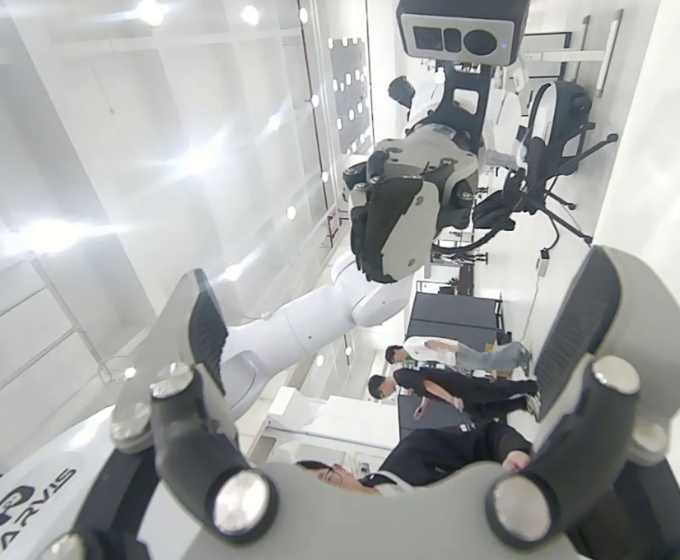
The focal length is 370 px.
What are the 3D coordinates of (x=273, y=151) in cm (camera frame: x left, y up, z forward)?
(97.0, 198.4, 556.9)

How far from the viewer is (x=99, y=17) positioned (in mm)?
3507

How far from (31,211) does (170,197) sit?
1.230 meters

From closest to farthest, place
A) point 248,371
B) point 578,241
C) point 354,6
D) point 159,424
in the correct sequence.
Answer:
point 159,424, point 248,371, point 578,241, point 354,6

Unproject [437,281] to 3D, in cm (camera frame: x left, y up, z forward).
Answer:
(-164.6, 0.5, 595.3)

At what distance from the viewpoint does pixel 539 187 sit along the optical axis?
7.649 feet

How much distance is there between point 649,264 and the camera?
33.4 centimetres

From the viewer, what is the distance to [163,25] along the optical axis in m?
4.034

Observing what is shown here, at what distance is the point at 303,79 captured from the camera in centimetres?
601.4

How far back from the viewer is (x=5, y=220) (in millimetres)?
3229

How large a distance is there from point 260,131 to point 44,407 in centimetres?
387.7

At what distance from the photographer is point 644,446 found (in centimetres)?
6.6

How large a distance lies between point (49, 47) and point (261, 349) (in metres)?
4.096

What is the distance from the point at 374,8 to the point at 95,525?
7207 mm

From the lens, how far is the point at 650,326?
7.0cm

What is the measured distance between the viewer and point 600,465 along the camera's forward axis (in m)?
0.061

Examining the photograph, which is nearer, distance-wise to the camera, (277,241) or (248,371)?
(248,371)

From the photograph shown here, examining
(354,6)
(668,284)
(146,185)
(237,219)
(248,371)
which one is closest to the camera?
(668,284)

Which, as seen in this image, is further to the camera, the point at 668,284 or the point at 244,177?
the point at 244,177

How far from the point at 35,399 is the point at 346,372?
3819 millimetres

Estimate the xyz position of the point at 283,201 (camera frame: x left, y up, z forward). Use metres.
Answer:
(0.852, 1.283, 5.910)

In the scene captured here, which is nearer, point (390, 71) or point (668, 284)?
point (668, 284)

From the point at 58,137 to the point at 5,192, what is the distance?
1.997ft
